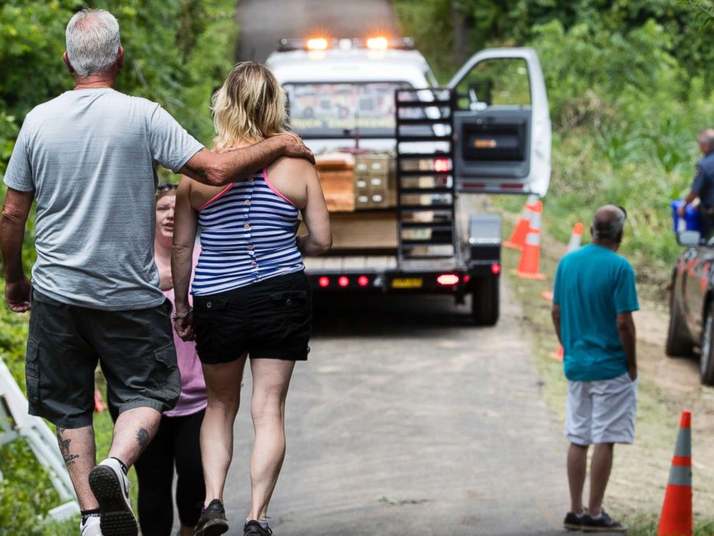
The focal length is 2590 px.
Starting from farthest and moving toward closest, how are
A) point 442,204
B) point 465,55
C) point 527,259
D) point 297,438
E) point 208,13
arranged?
point 465,55
point 208,13
point 527,259
point 442,204
point 297,438

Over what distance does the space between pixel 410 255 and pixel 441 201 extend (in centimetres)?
65

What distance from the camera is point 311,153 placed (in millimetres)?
9924

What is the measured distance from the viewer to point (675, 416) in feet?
66.0

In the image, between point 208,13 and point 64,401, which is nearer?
point 64,401

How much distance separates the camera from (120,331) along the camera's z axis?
30.8ft

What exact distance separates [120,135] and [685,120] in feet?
119

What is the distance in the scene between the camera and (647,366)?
23573mm

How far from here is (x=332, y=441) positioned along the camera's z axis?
17.6 m

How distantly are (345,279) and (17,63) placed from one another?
359 centimetres

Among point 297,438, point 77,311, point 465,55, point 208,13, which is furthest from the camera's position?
point 465,55

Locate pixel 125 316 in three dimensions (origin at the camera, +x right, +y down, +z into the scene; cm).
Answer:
(-83, 18, 934)

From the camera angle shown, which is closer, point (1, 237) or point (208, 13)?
point (1, 237)

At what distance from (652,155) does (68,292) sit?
33286 millimetres

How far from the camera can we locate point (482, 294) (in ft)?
81.5

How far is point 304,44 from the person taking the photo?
27274 mm

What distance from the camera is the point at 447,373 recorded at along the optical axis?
21.5m

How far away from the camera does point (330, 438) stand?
58.1ft

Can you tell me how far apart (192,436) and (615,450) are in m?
7.15

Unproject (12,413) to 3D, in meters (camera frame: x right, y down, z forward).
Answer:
(-1.88, 0.79, 14.12)

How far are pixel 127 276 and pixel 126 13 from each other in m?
18.5

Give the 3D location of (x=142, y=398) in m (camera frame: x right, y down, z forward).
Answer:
(-0.79, 0.48, 9.60)

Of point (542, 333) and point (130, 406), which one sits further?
point (542, 333)
